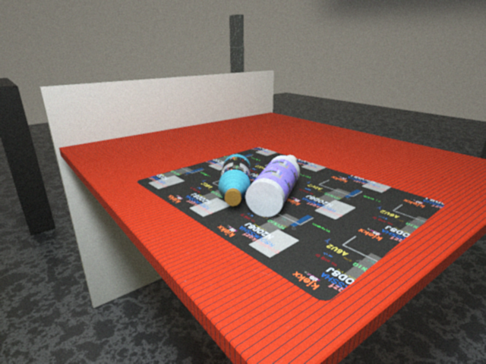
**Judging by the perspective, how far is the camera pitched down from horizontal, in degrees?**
23 degrees.

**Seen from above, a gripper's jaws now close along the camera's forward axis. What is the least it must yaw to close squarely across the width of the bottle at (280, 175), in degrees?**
70 degrees.

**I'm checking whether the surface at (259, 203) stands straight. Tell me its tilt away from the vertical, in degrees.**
0 degrees.

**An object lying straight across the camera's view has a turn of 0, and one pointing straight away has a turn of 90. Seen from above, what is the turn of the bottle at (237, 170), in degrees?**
88 degrees.

